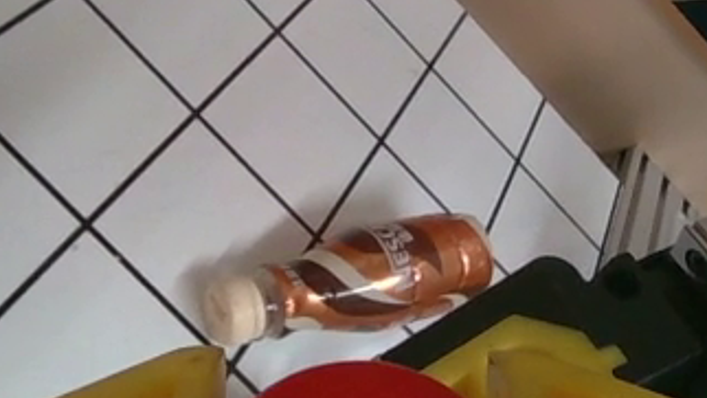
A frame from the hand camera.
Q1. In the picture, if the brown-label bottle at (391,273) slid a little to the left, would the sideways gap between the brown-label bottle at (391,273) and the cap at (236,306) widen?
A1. No.

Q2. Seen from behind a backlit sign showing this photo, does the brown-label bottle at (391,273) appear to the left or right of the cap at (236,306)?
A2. Left.

